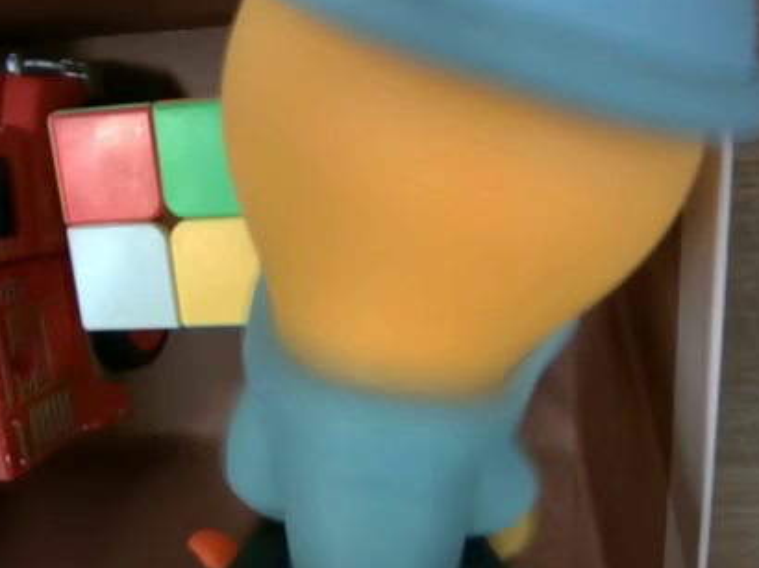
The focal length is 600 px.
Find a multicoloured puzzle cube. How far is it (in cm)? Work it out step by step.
Pixel: (160, 246)
Opposite edges: (140, 105), (174, 326)
Span in the image = sqrt((174 - 140)^2 + (326 - 105)^2) = 224 px
True span: about 4.9 cm
Distance from the camera = focal length * true span / span in the image = 600 * 4.9 / 224 = 13.1 cm
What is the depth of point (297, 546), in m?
0.06
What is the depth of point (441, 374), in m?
0.06
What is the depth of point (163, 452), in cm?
20.2
